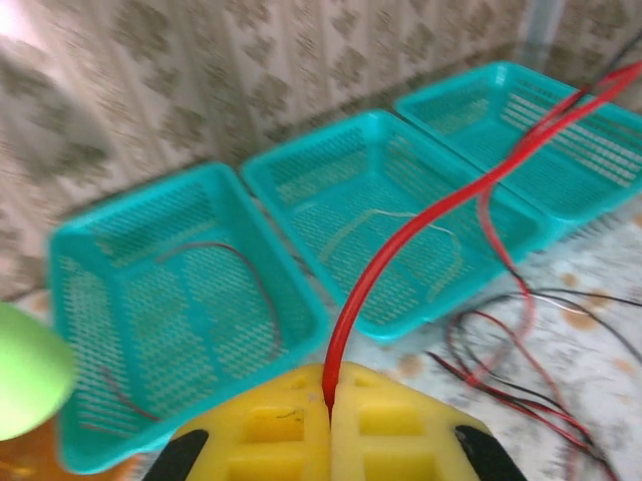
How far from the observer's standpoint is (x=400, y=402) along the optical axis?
7.2 cm

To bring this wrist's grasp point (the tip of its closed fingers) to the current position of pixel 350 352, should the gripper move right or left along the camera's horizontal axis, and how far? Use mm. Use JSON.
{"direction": "right", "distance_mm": 30}

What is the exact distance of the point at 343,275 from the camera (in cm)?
55.4

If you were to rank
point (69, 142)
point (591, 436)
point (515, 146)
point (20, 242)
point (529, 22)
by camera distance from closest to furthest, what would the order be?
point (591, 436)
point (69, 142)
point (20, 242)
point (515, 146)
point (529, 22)

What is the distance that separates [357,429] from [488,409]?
41.8 cm

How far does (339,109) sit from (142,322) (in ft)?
1.516

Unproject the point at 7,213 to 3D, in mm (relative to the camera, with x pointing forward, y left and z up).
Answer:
(521, 427, 37)

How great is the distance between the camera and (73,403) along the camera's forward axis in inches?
14.38

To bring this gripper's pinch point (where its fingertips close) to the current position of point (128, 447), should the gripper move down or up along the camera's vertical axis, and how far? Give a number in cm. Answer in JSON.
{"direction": "down", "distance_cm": 14.0}

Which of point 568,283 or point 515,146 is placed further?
point 515,146

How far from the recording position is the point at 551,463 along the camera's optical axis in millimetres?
378

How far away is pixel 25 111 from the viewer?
1.511 feet

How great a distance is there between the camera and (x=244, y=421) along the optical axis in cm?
6.8

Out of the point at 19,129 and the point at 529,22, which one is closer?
the point at 19,129

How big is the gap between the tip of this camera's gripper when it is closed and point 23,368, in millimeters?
275

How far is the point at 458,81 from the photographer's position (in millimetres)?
686

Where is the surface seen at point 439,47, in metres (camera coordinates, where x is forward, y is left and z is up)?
(0.705, -0.210, 0.352)

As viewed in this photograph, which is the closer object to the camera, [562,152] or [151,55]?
[151,55]

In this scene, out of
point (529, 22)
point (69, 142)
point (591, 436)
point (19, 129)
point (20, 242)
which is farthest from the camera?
point (529, 22)

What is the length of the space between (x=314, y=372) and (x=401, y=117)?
24.80 inches

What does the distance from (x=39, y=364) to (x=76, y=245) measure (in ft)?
1.000

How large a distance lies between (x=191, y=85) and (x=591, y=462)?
0.636 m

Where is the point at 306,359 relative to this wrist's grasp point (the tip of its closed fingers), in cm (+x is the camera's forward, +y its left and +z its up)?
(37.7, 2.3, -10.8)

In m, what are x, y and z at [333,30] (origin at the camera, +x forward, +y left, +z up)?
(0.585, -0.014, 0.318)

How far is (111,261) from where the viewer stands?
22.99 inches

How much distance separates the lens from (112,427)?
0.391 meters

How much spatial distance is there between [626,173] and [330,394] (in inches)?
27.74
